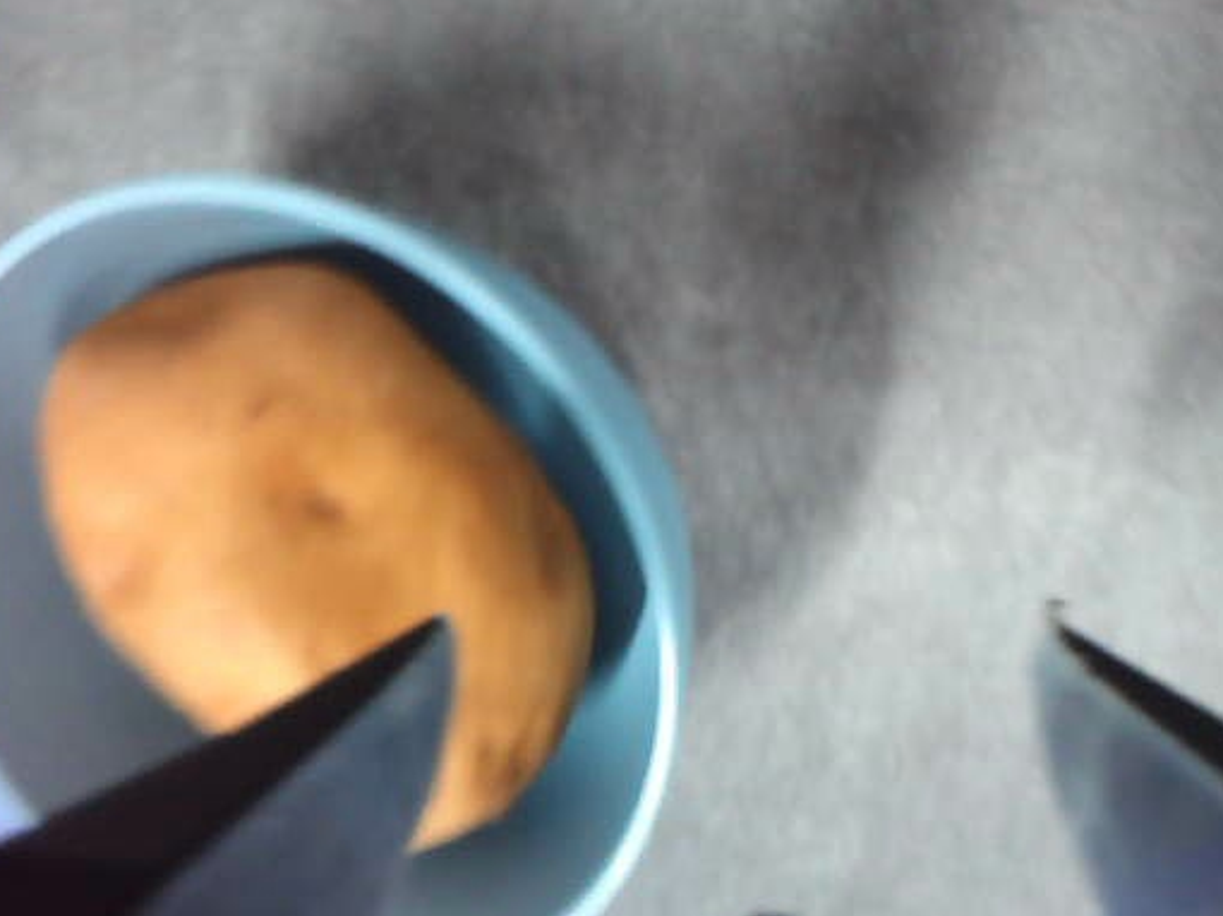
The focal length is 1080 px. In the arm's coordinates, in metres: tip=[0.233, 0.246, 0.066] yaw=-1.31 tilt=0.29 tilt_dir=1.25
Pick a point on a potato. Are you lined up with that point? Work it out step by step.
Potato: at (284, 485)
Spot straight below the gripper: (833, 515)
Offset right in the image ~ -0.065 m
Offset up in the image ~ 0.015 m
Image right, in the arm's axes = (cos(yaw), sin(yaw)) = (cos(-1.31), sin(-1.31)) = (0.258, -0.966)
Image up, in the arm's axes = (-sin(yaw), cos(yaw)) = (0.966, 0.258)
Move = offset right * image right + offset up * image up = -0.065 * (0.258, -0.966) + 0.015 * (0.966, 0.258) = (-0.002, 0.067) m
Target = tip + move = (0.233, 0.246) + (-0.002, 0.067) = (0.231, 0.313) m
Length of the move = sqrt((-0.002)**2 + 0.067**2) = 0.067 m
Lined up (within 0.02 m)? 0.067 >= 0.02, so no
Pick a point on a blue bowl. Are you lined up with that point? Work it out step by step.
Blue bowl: at (70, 722)
Spot straight below the gripper: (833, 515)
Offset right in the image ~ -0.115 m
Offset up in the image ~ -0.031 m
Image right, in the arm's axes = (cos(yaw), sin(yaw)) = (cos(-1.31), sin(-1.31)) = (0.258, -0.966)
Image up, in the arm's axes = (-sin(yaw), cos(yaw)) = (0.966, 0.258)
Move = offset right * image right + offset up * image up = -0.115 * (0.258, -0.966) + (-0.031) * (0.966, 0.258) = (-0.060, 0.103) m
Target = tip + move = (0.233, 0.246) + (-0.060, 0.103) = (0.173, 0.349) m
Length of the move = sqrt((-0.060)**2 + 0.103**2) = 0.119 m
Lined up (within 0.02 m)? 0.119 >= 0.02, so no
